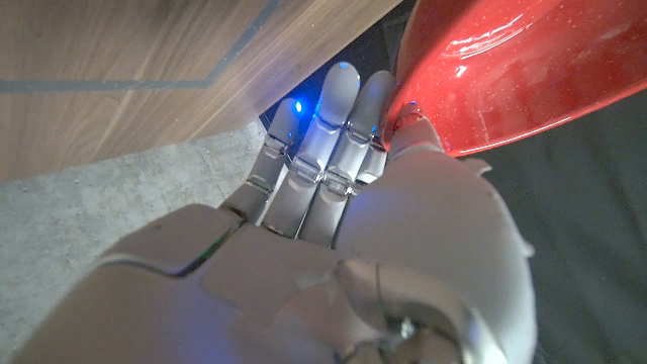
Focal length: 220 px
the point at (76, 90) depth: 0.21 m
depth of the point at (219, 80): 0.33 m
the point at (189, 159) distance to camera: 0.50 m
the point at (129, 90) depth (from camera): 0.25 m
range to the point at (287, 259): 0.07 m
